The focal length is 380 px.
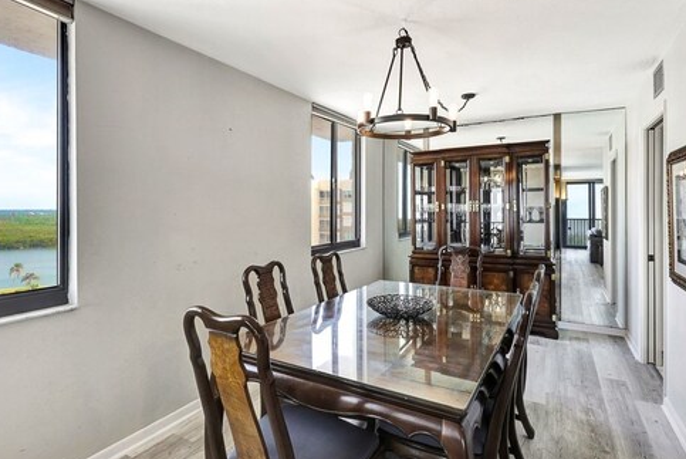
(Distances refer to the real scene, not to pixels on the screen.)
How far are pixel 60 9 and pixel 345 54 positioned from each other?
5.51ft

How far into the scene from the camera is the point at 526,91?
11.5 feet

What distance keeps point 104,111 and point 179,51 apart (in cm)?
72

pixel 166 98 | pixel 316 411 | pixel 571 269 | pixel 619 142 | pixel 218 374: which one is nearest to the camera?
pixel 218 374

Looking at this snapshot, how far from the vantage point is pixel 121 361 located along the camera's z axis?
7.58 feet

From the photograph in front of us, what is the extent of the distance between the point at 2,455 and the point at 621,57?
434cm

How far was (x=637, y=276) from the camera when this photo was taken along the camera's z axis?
3.61 meters

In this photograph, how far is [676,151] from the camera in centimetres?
228

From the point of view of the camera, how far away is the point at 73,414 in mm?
2081

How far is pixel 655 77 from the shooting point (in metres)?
2.86

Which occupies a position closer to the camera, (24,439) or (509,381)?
(509,381)

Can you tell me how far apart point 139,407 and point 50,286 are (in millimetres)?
926

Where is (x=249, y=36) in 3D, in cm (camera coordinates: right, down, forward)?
(-61, -126, 240)

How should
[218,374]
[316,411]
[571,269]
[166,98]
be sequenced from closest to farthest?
[218,374], [316,411], [166,98], [571,269]

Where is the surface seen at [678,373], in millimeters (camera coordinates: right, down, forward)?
(2112, 893, 2460)

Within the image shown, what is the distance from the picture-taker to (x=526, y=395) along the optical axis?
2937mm

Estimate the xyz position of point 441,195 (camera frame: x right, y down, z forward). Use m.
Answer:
(1.19, -0.43, 4.62)

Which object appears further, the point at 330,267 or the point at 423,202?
the point at 423,202

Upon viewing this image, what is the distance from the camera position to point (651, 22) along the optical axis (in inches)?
85.2

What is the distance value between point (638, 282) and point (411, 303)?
263 cm

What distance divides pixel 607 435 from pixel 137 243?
3097 millimetres

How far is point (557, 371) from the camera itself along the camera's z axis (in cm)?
333

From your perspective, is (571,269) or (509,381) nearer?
(509,381)
